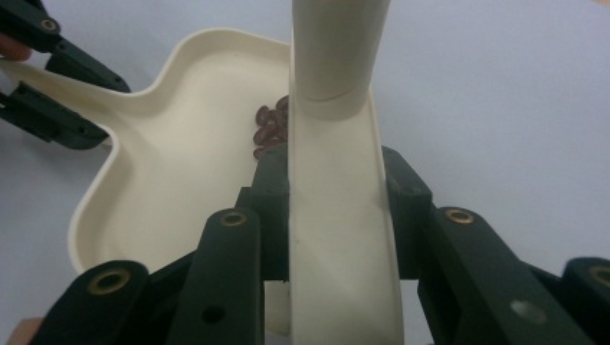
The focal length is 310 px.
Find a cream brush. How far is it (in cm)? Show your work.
Location: (338, 216)
Endpoints: (290, 173), (385, 171)
Apparent size = √((385 − 290)² + (173 − 171)²) = 95 px
Real size ≈ 2.6 cm
Distance = focal length × real size / apparent size = 310 × 2.6 / 95 = 8.5 cm
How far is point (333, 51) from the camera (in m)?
0.078
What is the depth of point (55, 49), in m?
0.158
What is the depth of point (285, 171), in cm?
9.1
